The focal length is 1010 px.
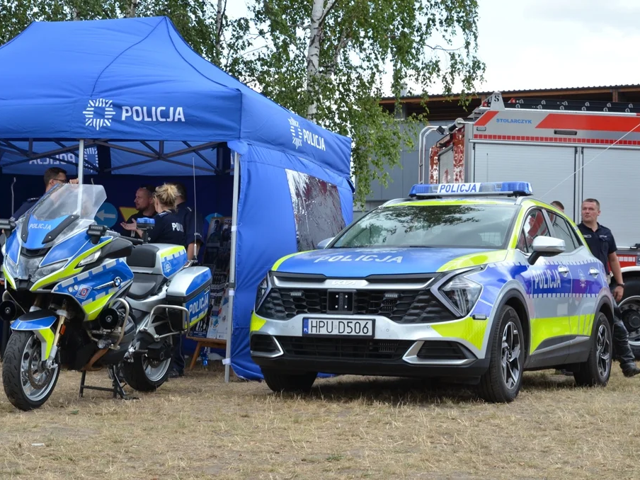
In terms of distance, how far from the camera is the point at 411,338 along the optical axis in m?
7.04

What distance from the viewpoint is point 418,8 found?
2420 centimetres

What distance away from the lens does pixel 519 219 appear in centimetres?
824

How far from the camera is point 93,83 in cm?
952

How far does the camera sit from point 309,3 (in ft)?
74.2

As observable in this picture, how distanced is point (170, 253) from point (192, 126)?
1.43 m

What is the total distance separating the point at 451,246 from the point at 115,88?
3634mm

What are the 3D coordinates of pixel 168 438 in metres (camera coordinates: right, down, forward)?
(-0.88, 1.15, 5.82)

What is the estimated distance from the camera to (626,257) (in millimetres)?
12894

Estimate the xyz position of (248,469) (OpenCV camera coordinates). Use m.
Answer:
(-0.35, 1.13, 4.95)

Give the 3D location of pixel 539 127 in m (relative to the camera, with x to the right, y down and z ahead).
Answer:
(2.83, -1.46, 13.00)

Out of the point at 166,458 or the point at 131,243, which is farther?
the point at 131,243

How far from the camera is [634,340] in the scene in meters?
12.9

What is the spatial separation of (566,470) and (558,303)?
3633mm

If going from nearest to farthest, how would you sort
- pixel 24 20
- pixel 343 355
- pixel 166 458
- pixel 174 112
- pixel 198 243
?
pixel 166 458, pixel 343 355, pixel 174 112, pixel 198 243, pixel 24 20

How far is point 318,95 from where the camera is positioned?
21.1m

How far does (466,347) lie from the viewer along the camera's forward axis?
7.05 metres

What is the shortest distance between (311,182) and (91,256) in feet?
15.4

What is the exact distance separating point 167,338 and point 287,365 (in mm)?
1276

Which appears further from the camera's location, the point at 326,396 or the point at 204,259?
the point at 204,259

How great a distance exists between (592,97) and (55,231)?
91.3 ft

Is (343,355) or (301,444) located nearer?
(301,444)

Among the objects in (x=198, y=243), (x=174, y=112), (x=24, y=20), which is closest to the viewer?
(x=174, y=112)
